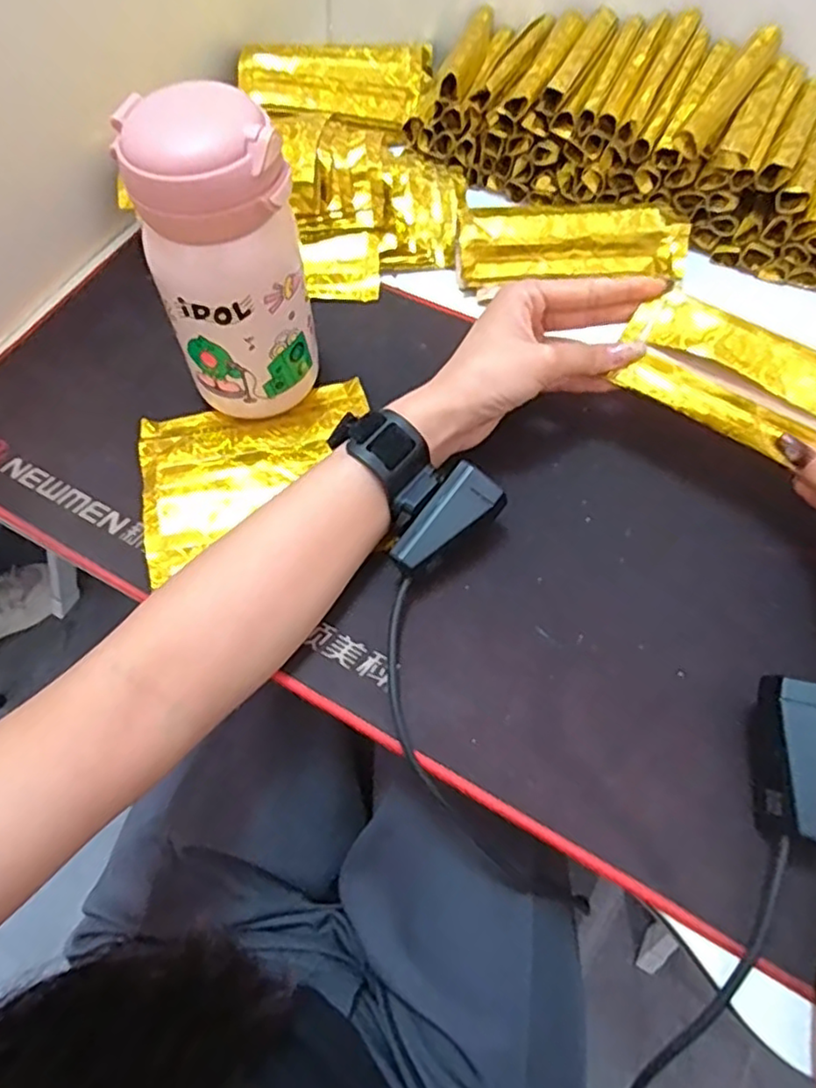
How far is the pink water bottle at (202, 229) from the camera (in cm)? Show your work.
Edge pixels: (178, 82), (282, 413)
True size ≈ 19.9 cm
Size in pixels = √((282 − 178)² + (413 − 82)²) = 347 px
Focal length ≈ 660 px
Depth = focal length × true size ÷ size in pixels = 660 × 19.9 ÷ 347 = 37.9 cm
